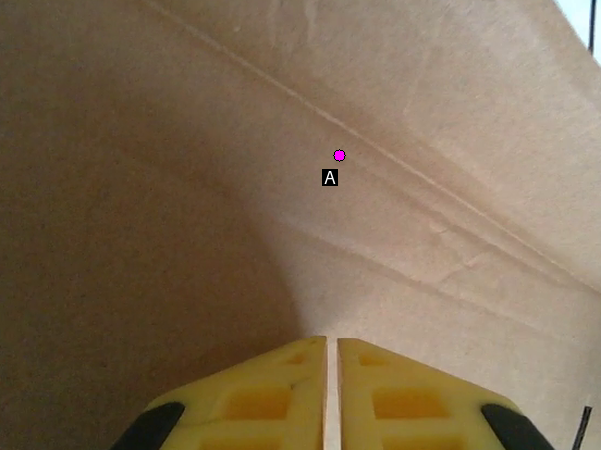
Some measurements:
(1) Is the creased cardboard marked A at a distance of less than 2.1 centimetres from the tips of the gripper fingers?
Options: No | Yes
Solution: No
